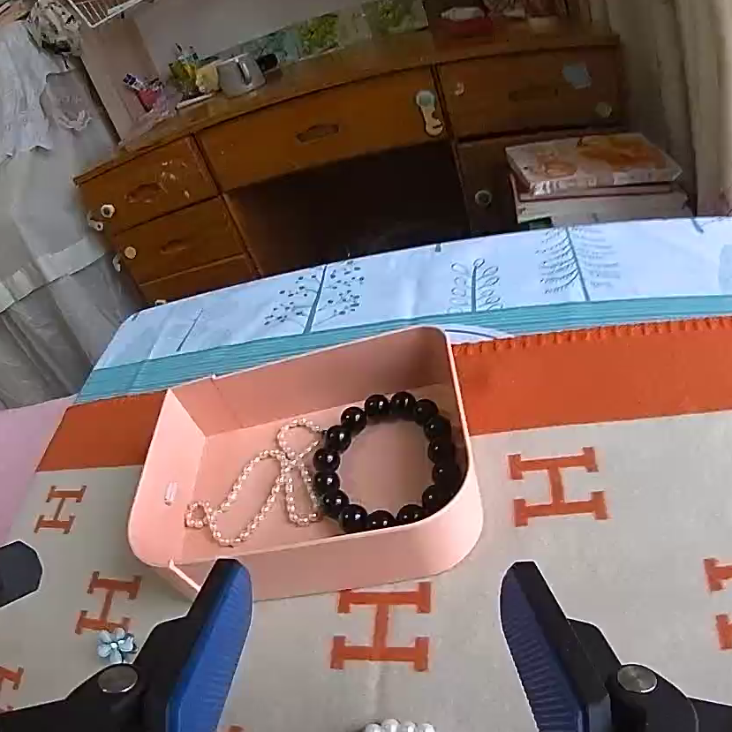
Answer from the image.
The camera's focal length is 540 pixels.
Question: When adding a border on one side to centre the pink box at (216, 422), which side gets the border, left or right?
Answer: left

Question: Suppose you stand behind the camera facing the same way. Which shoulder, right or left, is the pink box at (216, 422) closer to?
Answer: left

